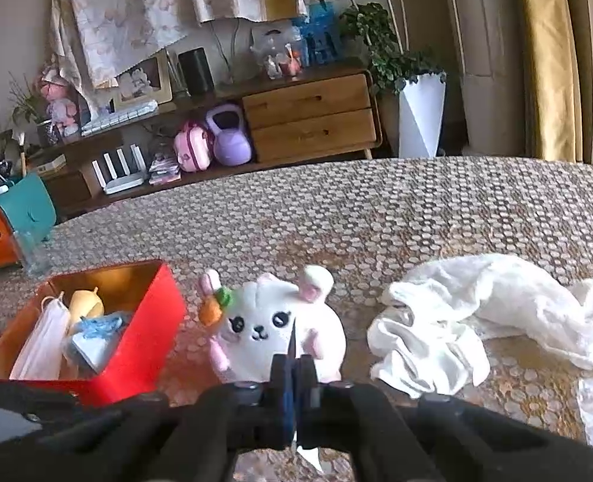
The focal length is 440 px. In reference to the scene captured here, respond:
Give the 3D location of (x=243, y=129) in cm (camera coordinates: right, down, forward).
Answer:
(-22.3, -47.0, 181.5)

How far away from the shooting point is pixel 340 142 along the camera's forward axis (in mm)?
1784

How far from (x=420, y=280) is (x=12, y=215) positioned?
0.666 m

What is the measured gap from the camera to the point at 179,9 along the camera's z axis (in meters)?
1.726

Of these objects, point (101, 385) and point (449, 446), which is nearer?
point (449, 446)

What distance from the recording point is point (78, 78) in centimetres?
185.7

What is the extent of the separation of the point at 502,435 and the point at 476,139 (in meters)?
1.885

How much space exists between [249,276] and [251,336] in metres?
0.209

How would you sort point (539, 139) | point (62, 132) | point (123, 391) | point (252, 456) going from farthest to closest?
point (62, 132), point (539, 139), point (123, 391), point (252, 456)

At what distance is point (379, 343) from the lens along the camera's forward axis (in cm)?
33.2

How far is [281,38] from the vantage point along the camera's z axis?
1708 millimetres

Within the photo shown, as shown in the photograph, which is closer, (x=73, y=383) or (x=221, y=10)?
(x=73, y=383)

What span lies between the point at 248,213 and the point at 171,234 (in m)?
0.124

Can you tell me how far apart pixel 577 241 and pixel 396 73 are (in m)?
1.345

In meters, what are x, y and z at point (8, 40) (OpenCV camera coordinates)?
(-1.554, -1.107, 1.846)

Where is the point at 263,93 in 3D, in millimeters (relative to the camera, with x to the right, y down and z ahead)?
(-130, -590, 1696)

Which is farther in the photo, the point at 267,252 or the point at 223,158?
the point at 223,158

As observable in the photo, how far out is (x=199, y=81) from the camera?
1.928 metres

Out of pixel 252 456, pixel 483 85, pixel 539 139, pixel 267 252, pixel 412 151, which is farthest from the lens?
pixel 412 151

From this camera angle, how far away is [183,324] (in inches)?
18.06

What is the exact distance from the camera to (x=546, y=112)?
1363mm

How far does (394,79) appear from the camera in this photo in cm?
160.1

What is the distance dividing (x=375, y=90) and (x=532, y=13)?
67.8 cm
